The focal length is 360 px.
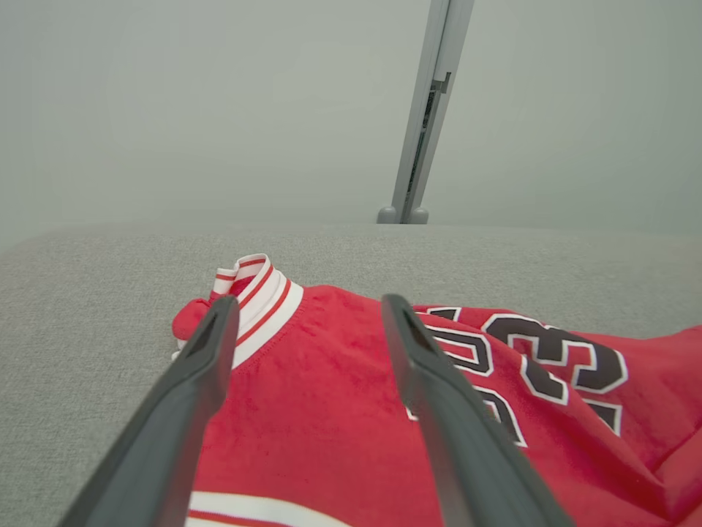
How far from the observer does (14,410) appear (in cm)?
19.5

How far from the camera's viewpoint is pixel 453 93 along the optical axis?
2.125 ft

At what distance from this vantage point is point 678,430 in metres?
0.20

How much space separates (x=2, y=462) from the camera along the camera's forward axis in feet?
0.56

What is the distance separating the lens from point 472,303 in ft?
1.03

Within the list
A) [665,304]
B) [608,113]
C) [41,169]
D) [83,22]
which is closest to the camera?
[665,304]

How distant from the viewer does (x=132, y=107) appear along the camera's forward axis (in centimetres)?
56.7

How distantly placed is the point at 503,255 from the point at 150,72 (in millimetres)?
586

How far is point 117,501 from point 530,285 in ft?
1.18

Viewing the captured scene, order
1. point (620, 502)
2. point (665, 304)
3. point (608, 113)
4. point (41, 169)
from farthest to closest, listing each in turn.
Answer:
point (608, 113), point (41, 169), point (665, 304), point (620, 502)

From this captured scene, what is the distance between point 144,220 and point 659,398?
30.73 inches

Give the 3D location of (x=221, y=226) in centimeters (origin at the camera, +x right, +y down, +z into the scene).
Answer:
(-15.1, -4.3, 41.3)

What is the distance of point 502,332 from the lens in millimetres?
222

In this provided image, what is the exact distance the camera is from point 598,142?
2.436 feet

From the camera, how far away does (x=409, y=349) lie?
0.266 ft

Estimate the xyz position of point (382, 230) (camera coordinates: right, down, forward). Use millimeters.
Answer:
(36, -39, 433)

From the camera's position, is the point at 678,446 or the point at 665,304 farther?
the point at 665,304

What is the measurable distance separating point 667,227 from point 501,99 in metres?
0.57

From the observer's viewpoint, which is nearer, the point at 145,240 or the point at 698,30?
the point at 145,240

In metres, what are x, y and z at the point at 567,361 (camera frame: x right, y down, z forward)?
(0.122, 0.055, 0.214)

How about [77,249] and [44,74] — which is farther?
[44,74]

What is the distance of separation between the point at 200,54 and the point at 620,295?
24.98 inches

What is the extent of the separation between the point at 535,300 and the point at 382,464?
219 millimetres
